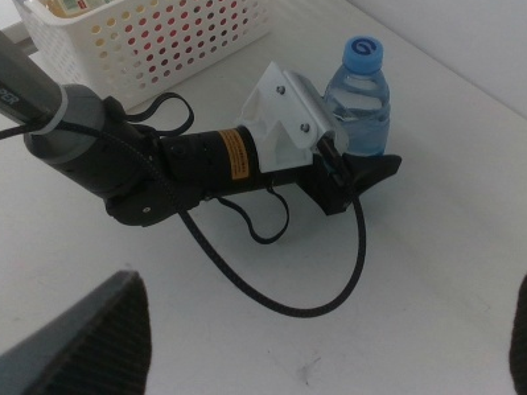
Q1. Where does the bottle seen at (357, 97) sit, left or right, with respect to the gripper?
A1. Right.

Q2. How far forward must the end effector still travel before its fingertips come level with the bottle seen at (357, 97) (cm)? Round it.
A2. 38 centimetres.

